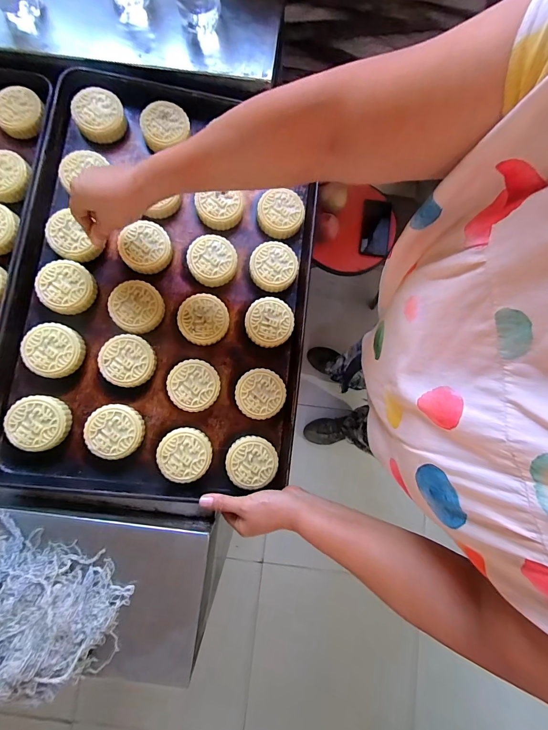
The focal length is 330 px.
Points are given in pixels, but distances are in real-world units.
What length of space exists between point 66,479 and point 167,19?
69.4 centimetres

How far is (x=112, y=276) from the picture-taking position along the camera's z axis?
0.49 meters

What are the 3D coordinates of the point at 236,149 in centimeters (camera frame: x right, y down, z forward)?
(-3.5, -19.9, 30.7)

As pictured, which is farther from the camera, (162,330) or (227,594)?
(227,594)

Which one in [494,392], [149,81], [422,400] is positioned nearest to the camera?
[494,392]

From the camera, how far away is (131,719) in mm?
1163

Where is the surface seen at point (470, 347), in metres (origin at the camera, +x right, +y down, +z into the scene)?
(0.144, -0.013, 0.244)

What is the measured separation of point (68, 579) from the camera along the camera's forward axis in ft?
1.31

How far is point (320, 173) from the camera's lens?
323mm

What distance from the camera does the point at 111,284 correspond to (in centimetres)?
49.3

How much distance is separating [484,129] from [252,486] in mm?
431

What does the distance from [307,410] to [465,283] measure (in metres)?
1.13

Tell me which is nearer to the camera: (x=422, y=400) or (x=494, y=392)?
(x=494, y=392)

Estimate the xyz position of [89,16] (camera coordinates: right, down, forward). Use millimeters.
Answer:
(-295, -558, 532)

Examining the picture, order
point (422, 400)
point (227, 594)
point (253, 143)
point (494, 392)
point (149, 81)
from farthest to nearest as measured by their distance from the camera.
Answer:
point (227, 594) → point (149, 81) → point (253, 143) → point (422, 400) → point (494, 392)

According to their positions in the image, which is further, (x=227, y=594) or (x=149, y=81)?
(x=227, y=594)

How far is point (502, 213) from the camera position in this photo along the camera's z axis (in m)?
0.21

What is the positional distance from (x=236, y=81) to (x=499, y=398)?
572 millimetres

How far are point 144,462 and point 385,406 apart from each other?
1.120 feet

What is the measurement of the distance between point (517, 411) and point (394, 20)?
2.690 feet

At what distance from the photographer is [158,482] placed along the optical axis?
18.23 inches

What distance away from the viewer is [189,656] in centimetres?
41.7

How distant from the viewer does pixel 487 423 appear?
221 mm
